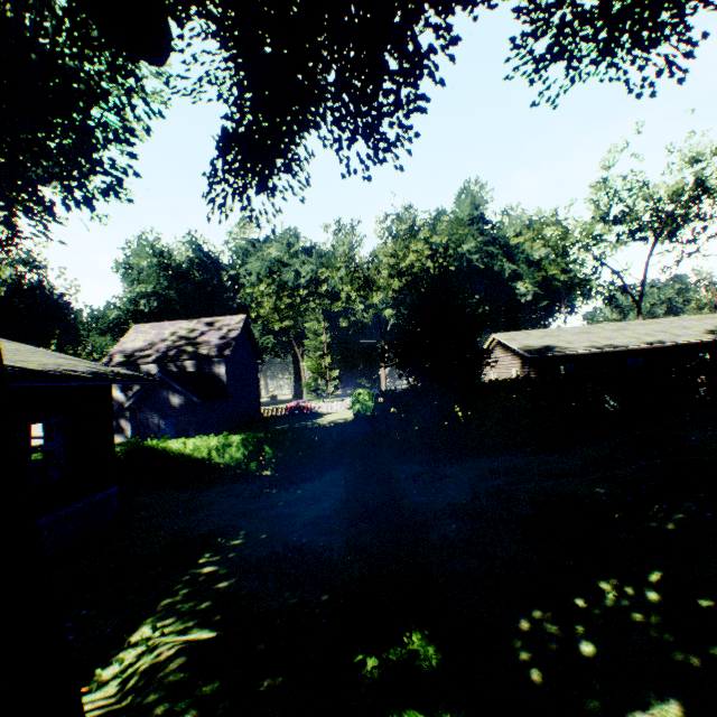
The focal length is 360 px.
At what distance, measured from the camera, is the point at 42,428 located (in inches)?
1215

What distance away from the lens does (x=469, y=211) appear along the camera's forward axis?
65188mm

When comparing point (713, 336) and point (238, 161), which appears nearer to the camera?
point (238, 161)

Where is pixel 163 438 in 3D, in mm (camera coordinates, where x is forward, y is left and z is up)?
(17234, 9398, -3851)

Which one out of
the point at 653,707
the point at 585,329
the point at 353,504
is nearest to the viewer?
the point at 653,707

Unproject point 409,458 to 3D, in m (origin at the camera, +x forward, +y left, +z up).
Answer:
(16.53, -2.35, -4.62)

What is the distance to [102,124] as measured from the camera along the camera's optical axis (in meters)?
6.54

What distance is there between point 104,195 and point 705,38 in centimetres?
1577

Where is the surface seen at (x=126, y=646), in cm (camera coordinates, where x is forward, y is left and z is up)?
(564, 366, -454)

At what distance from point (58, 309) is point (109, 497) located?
77.3 m

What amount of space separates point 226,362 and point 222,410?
4.43 m

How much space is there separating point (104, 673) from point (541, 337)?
1206 inches

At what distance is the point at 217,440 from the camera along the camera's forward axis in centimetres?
1658

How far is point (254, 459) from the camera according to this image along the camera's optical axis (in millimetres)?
16250

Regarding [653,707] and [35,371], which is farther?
[35,371]

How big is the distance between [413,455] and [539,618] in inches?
464

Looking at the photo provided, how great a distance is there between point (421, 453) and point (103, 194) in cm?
1539

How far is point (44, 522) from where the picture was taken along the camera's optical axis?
9.03 m

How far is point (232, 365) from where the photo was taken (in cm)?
3281

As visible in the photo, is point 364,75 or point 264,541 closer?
point 264,541

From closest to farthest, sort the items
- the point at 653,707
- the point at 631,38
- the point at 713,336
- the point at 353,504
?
1. the point at 653,707
2. the point at 353,504
3. the point at 631,38
4. the point at 713,336

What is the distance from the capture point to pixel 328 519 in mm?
10125

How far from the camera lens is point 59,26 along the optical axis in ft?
30.6
